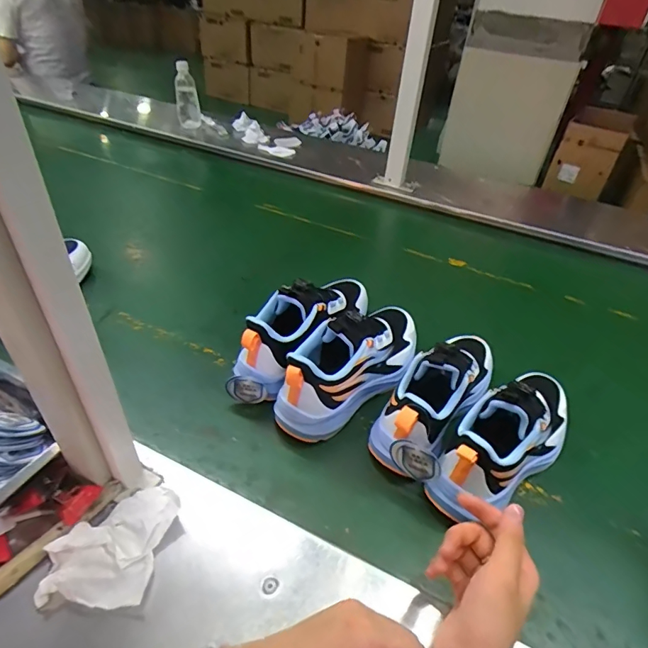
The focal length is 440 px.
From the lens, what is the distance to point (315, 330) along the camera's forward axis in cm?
53.7

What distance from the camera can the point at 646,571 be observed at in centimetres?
44.3

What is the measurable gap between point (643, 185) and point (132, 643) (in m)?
2.791

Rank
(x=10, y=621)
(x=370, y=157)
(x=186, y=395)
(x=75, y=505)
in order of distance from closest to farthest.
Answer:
(x=10, y=621), (x=75, y=505), (x=186, y=395), (x=370, y=157)

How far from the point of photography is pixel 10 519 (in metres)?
0.397

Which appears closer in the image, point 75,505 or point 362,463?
point 75,505

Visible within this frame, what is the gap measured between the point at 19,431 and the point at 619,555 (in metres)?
0.622

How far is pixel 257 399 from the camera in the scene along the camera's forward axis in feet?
1.837

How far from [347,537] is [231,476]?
14.2 cm

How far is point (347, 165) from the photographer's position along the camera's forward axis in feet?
3.612

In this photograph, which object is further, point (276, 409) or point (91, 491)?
point (276, 409)

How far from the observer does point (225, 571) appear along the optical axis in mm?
390

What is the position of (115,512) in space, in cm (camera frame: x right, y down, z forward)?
(-19.0, 17.2, 40.3)

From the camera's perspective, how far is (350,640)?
0.901 ft

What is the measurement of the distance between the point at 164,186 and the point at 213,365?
65.1 cm

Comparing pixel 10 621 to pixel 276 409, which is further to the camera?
pixel 276 409

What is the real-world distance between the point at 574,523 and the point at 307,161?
0.956m

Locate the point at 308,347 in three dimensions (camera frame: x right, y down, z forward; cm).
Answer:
(-1.8, 2.8, 53.3)

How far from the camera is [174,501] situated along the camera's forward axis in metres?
0.410

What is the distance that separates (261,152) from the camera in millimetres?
1175

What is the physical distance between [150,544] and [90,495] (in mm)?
77

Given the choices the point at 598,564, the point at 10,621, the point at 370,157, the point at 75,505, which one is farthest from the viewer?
the point at 370,157

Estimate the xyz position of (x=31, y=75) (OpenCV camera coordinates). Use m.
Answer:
(-0.882, -0.750, 1.336)
